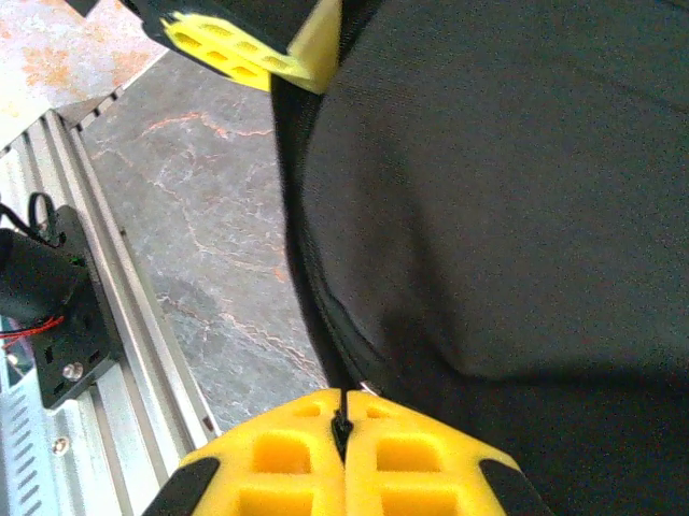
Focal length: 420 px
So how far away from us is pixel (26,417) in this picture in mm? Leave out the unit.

321

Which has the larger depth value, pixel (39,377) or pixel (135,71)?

pixel (135,71)

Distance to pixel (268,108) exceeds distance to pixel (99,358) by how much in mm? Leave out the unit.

63

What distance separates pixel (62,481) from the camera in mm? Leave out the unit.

281

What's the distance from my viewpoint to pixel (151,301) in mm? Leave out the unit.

324

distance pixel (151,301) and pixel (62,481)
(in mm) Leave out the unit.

131

